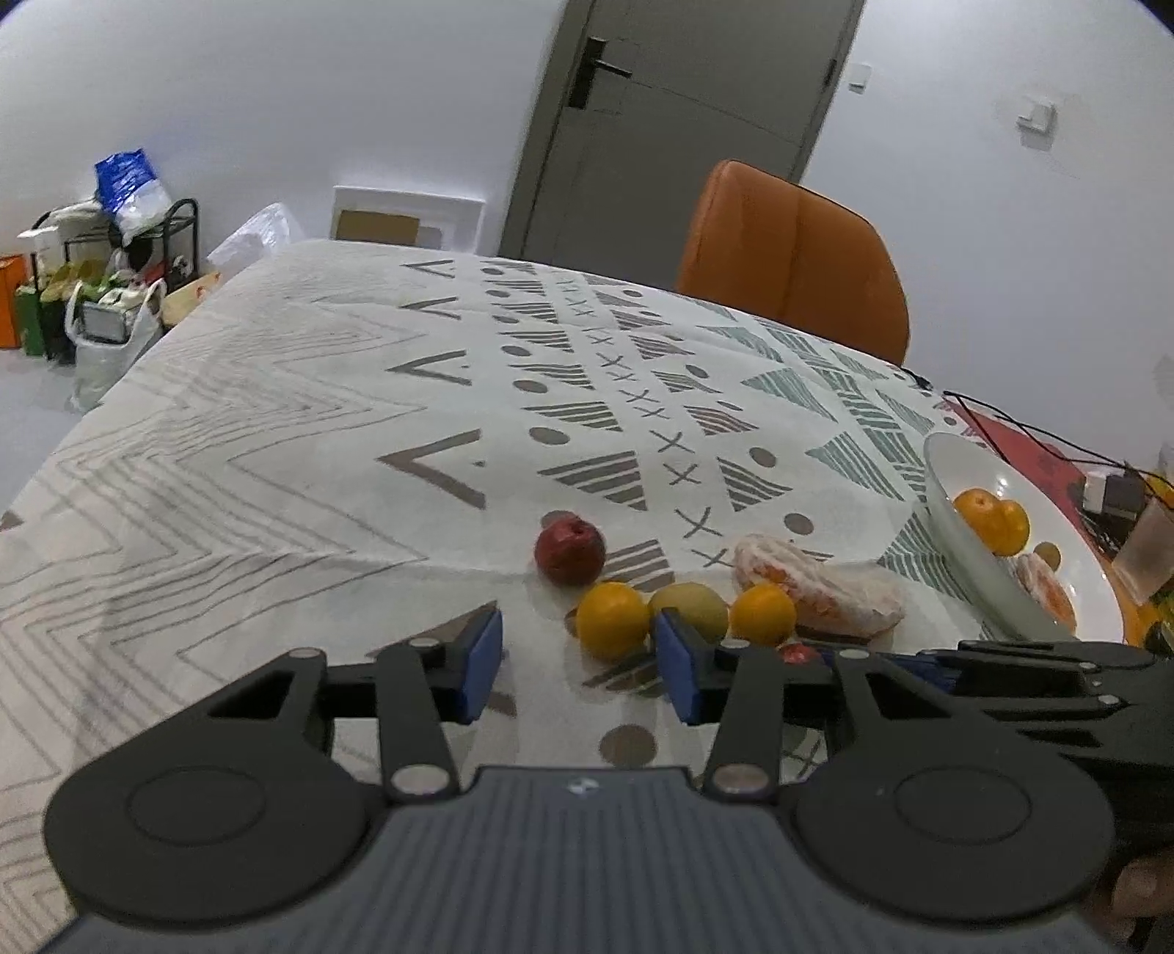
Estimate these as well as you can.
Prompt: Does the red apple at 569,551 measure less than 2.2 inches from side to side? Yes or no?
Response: Yes.

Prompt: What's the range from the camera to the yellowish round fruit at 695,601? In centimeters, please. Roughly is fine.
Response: 18 centimeters from the camera.

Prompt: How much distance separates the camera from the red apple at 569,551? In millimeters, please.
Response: Looks like 187 millimeters.

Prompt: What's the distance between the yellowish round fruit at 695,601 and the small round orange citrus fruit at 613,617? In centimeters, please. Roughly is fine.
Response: Just about 3 centimeters.

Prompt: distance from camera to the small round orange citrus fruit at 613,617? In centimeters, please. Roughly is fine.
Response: Somewhere near 17 centimeters.

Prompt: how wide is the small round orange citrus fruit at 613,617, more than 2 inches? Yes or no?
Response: No.

